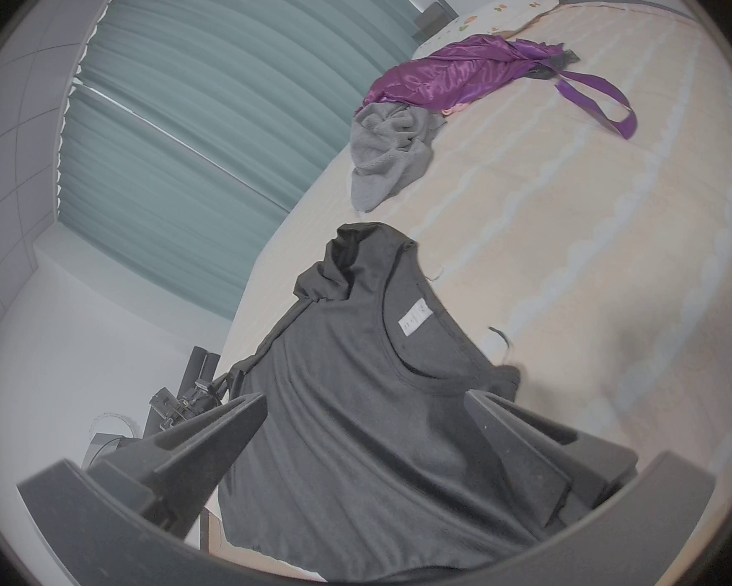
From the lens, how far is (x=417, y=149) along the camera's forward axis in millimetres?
284

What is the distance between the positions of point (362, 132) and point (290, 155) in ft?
4.375

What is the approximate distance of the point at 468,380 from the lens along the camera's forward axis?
0.125m

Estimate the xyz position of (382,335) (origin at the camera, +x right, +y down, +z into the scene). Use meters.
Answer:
(0.016, 0.041, 0.207)

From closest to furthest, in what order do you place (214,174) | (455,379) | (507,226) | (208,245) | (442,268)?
1. (455,379)
2. (507,226)
3. (442,268)
4. (214,174)
5. (208,245)

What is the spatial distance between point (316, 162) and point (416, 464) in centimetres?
167.4

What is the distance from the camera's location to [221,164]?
1.240 m

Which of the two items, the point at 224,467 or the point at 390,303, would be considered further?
the point at 390,303

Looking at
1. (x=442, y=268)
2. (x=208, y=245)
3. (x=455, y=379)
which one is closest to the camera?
(x=455, y=379)

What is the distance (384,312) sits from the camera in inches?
8.72

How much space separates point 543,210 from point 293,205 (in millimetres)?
1715

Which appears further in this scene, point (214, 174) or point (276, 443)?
point (214, 174)

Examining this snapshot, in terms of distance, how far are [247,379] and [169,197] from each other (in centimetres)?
186.4

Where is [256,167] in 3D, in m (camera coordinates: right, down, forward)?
(-0.789, -0.902, 1.317)

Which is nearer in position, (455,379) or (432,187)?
(455,379)

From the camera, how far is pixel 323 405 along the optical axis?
224 mm

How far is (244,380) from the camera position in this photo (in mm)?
470

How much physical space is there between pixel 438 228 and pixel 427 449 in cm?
20.2

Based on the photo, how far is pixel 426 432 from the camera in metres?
0.130

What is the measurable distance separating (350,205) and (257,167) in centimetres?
134.7

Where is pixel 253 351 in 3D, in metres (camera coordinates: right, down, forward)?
(-0.294, 0.153, 0.517)

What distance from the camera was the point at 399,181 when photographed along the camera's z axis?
304 mm

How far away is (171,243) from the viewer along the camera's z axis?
62.16 inches
